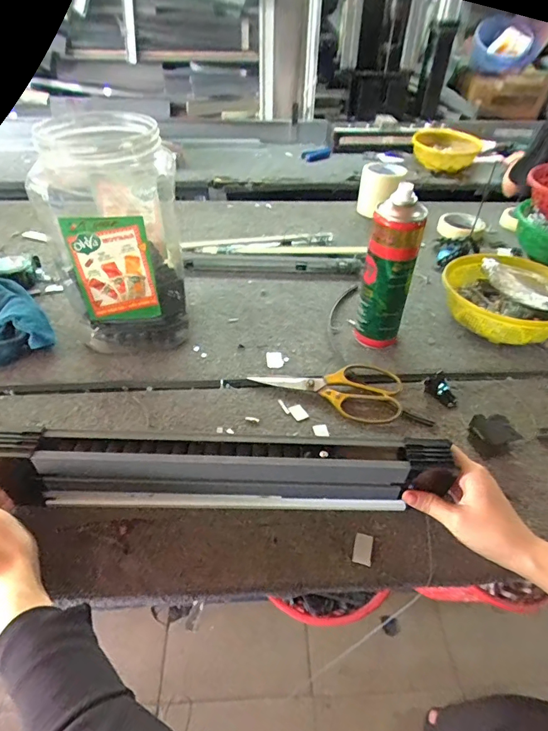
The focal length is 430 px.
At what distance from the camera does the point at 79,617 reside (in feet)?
1.106

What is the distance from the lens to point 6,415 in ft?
1.772

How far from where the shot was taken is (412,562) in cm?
41.6

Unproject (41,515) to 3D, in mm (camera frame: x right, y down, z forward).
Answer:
(-245, 157, 456)

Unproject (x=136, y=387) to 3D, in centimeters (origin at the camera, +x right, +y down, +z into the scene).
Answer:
(-18.5, 3.0, 58.1)

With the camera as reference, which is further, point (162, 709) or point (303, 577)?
point (162, 709)

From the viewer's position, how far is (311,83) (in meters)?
1.689

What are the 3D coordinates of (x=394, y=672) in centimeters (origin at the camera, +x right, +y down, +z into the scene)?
(32.1, 82.1, 115.7)

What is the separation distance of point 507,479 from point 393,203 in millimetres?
347

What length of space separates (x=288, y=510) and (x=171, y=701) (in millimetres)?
1024

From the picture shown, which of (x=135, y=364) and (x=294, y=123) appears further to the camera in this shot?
(x=294, y=123)

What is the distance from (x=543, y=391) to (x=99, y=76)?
1845 mm

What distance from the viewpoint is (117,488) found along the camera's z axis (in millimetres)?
428

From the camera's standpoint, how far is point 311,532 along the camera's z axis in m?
0.434

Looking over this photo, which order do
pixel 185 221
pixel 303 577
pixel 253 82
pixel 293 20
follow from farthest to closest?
pixel 253 82 → pixel 293 20 → pixel 185 221 → pixel 303 577

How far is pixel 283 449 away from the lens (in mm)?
421

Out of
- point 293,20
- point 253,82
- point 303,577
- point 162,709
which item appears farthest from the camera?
point 253,82

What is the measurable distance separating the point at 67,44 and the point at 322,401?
1.719 metres

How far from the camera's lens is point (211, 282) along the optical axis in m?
0.761

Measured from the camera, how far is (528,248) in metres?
0.820

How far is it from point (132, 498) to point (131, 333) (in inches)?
9.71

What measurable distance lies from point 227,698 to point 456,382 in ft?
3.499

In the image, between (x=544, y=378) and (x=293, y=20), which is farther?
(x=293, y=20)
